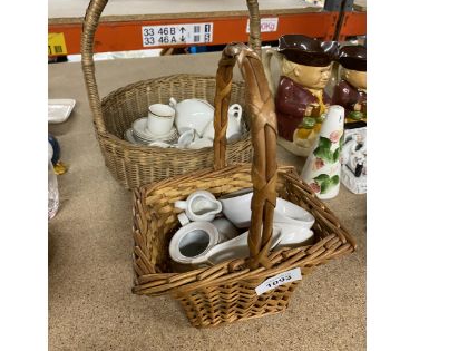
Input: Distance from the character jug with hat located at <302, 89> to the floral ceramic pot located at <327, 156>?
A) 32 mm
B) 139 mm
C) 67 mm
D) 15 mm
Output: B
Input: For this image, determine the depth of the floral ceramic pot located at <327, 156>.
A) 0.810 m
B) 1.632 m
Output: A
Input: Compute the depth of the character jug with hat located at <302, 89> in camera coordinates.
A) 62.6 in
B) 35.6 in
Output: B
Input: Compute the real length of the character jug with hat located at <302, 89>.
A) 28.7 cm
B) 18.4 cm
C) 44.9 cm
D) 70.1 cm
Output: B
